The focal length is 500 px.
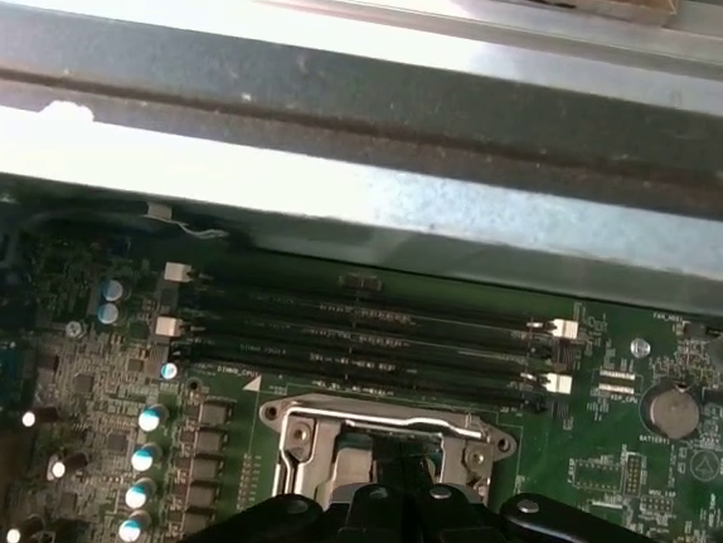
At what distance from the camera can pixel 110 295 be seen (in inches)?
7.67

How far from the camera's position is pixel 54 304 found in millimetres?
198

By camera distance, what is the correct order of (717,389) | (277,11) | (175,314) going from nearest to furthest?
(175,314) < (717,389) < (277,11)

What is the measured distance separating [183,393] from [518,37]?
0.726 feet

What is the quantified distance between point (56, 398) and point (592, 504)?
0.717ft

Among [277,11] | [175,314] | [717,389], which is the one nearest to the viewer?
[175,314]

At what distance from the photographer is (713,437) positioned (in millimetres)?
204

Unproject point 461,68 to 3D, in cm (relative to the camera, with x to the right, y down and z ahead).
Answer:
(4.8, -9.6, 23.6)

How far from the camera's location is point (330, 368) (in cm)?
20.0

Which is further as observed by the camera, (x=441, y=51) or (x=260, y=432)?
(x=441, y=51)

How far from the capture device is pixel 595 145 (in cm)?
5.5

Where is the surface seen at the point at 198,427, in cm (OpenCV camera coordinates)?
(-6.4, 6.1, 19.6)

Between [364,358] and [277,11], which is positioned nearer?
[364,358]

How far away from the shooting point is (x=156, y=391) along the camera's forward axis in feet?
0.648

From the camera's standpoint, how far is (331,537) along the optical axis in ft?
0.334

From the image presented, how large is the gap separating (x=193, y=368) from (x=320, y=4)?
0.177 metres

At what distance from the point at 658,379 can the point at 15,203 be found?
0.243 m

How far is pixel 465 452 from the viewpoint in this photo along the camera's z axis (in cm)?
19.4

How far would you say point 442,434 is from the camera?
7.70 inches

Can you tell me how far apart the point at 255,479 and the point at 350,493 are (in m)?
0.093

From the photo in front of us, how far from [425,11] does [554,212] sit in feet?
0.714

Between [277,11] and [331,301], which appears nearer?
[331,301]

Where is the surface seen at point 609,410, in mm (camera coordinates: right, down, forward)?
(101, 57, 203)
